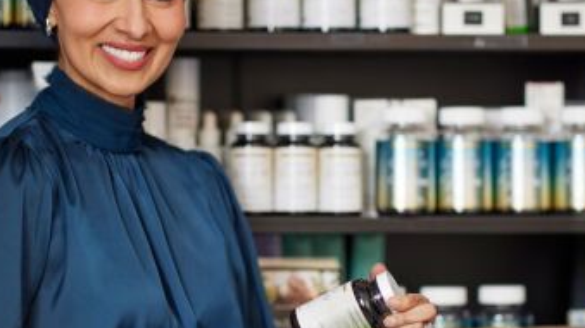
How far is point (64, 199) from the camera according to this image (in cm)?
213

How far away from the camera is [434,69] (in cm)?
369

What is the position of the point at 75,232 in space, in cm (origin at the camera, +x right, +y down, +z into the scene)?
(-28, 9, 212)

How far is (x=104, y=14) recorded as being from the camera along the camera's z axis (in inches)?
85.5

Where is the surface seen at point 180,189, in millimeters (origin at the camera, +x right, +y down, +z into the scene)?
(-159, 36, 2312)

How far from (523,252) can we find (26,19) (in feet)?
4.16

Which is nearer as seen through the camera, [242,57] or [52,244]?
[52,244]

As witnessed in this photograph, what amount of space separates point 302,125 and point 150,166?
0.97 meters

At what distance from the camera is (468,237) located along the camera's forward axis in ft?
12.1

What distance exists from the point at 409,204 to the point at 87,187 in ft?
3.81

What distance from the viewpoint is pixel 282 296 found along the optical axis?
3.28m

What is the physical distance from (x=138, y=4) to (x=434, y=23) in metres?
1.18

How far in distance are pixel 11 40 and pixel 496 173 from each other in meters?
0.99

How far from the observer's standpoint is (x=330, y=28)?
10.5 feet

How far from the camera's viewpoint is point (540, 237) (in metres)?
3.69

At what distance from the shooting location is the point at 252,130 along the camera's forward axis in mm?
3218

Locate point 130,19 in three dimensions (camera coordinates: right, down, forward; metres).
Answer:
(-0.21, -0.19, 2.17)

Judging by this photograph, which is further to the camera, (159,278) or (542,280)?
(542,280)

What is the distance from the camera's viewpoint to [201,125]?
3.45 m

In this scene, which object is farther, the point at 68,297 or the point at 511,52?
the point at 511,52

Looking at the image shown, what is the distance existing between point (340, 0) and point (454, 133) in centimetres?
35
